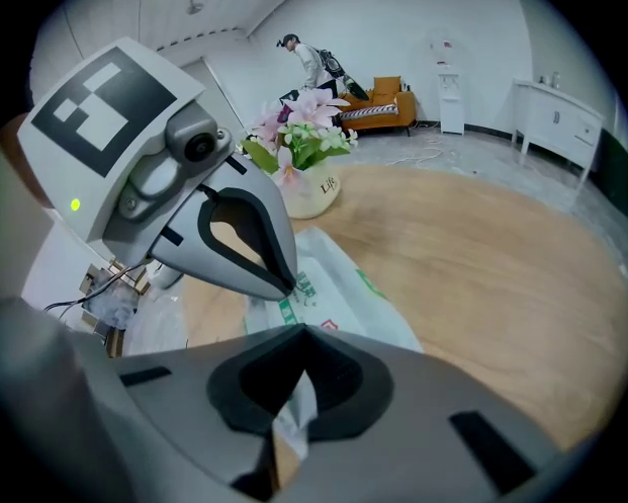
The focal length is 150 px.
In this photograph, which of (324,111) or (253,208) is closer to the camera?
(253,208)

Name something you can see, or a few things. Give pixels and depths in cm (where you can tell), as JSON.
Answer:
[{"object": "flower pot", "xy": [300, 146], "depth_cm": 16.6}, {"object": "person", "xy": [315, 60]}, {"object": "pack", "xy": [346, 288]}]

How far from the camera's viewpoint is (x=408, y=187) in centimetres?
22.3

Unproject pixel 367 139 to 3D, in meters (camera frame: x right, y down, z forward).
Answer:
(0.760, -1.564, 1.784)

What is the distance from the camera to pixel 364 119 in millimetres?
1580

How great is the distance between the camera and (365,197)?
0.807 ft

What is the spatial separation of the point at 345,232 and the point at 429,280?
0.407 ft

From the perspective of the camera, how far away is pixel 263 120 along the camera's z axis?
17.3 cm

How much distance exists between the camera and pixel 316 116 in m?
0.152

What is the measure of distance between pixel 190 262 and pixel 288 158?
14.7cm

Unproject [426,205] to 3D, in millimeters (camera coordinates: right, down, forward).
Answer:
(162, -65, 187)

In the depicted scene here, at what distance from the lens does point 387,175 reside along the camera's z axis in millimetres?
264

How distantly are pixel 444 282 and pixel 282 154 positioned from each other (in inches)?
8.60

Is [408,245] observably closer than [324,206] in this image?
Yes

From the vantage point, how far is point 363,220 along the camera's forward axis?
0.217 metres

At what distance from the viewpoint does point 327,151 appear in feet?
0.569

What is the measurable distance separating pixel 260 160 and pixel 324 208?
0.424 feet

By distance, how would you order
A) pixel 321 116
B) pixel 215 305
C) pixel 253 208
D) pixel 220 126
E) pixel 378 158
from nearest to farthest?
pixel 253 208, pixel 321 116, pixel 215 305, pixel 378 158, pixel 220 126
